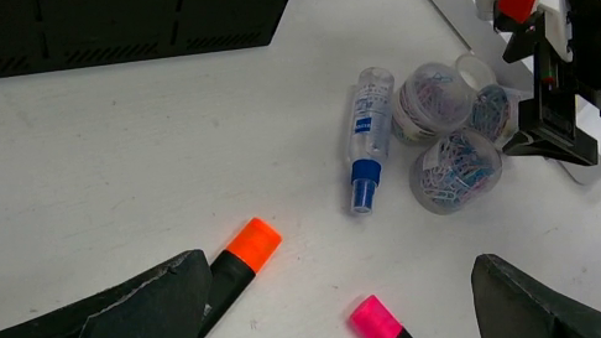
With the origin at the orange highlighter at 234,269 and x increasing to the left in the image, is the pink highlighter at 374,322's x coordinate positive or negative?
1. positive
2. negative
2
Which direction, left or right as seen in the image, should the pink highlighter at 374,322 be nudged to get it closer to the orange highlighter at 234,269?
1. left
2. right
1
